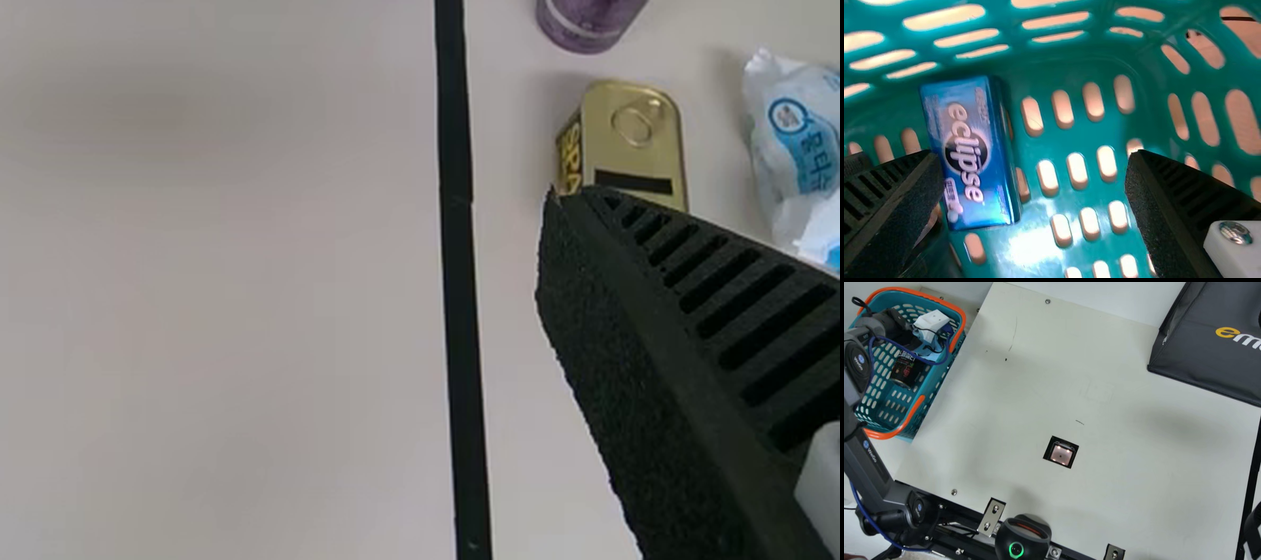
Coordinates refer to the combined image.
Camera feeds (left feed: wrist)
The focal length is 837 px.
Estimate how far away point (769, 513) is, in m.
0.06
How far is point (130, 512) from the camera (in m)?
0.39
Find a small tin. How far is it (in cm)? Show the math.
Position in the image: (627, 143)
Opposite edges: (558, 134), (681, 150)
Size in the image = √((681 - 558)² + (150 - 134)²) = 124 px
Actual size ≈ 6.4 cm
Distance from the camera = focal length · actual size / size in the image = 837 · 6.4 / 124 = 43.2 cm
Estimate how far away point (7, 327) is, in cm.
42.5
